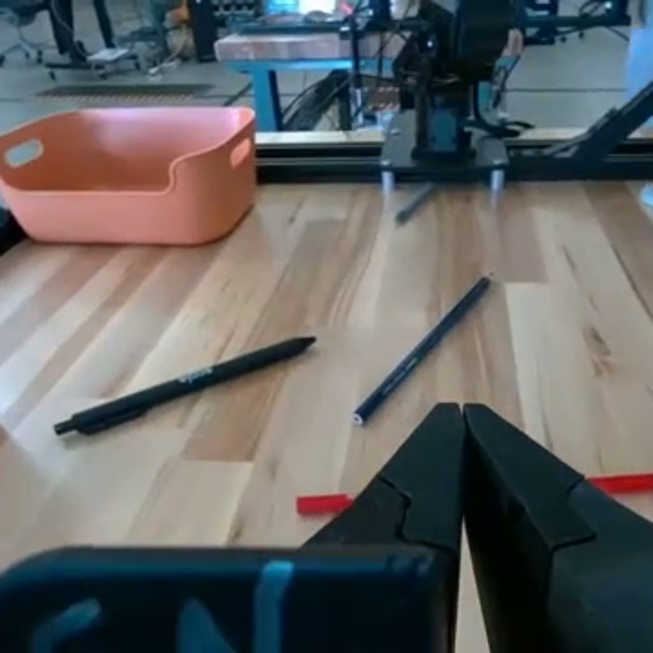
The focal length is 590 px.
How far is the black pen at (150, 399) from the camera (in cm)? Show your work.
Actual size: about 14.4 cm
Endpoints: (58, 433), (313, 340)
Size in the image = sqrt((313 - 58)^2 + (433 - 340)^2) = 271 px
Depth = focal length * actual size / size in the image = 590 * 14.4 / 271 = 31.4 cm
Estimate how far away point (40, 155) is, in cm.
52.8
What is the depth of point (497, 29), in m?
0.52
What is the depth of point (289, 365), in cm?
34.9
